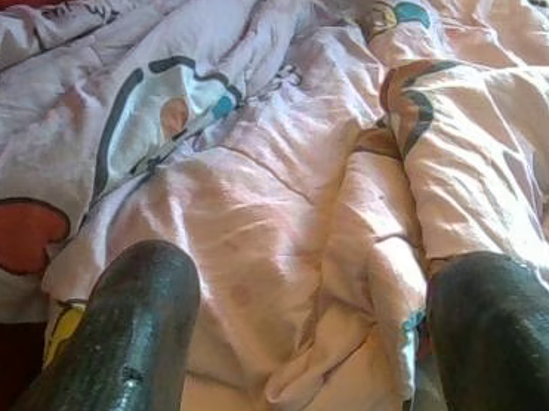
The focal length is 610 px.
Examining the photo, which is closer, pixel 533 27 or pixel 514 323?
pixel 514 323

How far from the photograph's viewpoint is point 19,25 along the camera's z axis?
0.440m

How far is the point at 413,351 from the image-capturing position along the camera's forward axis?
0.317 meters

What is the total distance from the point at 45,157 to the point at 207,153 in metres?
0.119

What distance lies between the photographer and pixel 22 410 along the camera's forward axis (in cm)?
6.1

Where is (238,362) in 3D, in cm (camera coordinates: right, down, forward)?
(-2.3, 9.9, 36.8)

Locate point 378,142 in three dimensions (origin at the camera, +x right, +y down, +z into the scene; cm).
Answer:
(7.7, -4.7, 45.6)

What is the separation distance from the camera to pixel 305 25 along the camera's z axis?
0.677 metres

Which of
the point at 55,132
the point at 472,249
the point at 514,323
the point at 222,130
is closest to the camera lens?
the point at 514,323

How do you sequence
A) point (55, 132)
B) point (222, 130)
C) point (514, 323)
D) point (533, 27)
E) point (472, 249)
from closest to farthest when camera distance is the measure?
point (514, 323)
point (472, 249)
point (55, 132)
point (222, 130)
point (533, 27)

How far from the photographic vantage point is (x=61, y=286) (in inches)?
15.68

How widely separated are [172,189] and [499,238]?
0.732 ft

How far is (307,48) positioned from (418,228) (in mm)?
313

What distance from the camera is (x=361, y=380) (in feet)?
1.065

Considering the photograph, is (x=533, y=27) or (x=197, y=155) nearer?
(x=197, y=155)

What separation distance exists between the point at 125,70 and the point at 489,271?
403 mm

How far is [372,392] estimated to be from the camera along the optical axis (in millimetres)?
321

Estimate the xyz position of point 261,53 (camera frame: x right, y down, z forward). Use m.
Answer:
(-0.013, -0.142, 0.573)

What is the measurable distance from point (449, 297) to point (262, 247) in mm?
303

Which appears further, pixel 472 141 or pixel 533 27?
pixel 533 27

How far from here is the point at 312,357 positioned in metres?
0.345

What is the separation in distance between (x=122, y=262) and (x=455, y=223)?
0.993 feet

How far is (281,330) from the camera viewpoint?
0.366m
